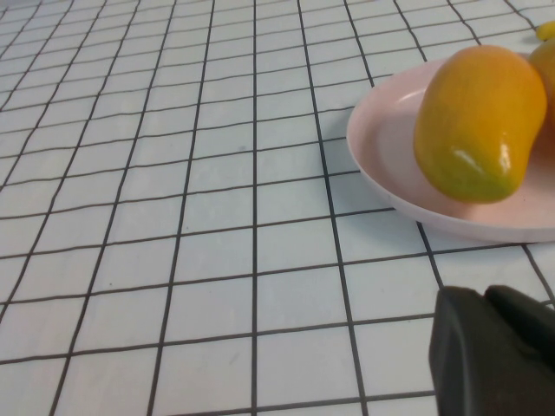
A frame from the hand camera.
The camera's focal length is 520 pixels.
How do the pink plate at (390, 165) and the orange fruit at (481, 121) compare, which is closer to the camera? orange fruit
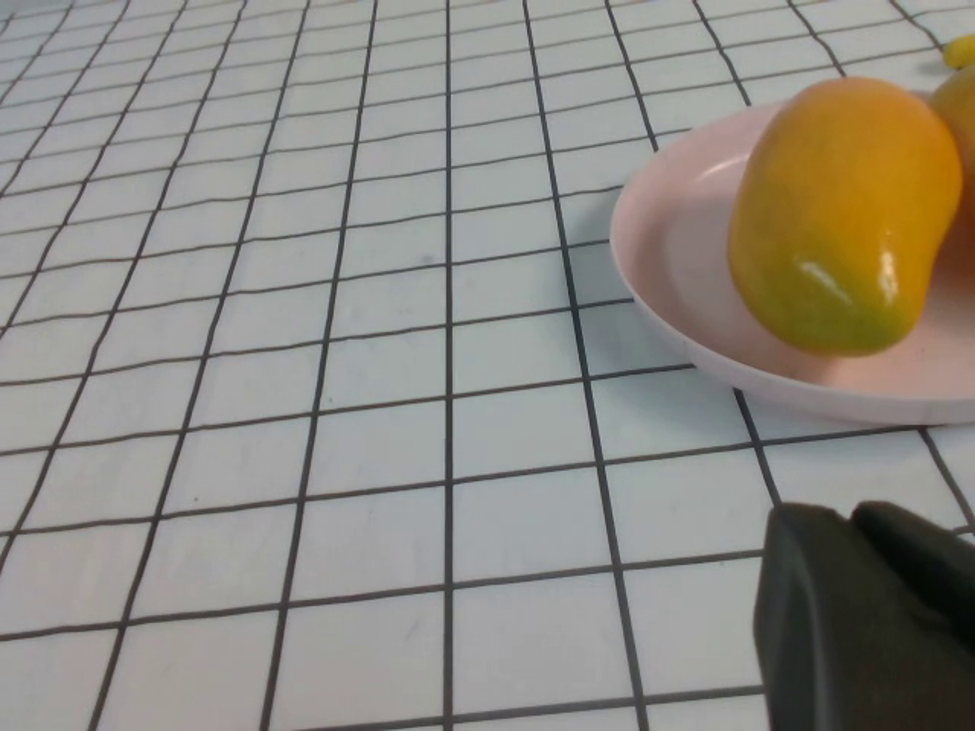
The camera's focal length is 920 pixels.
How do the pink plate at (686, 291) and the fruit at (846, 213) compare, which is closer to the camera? fruit
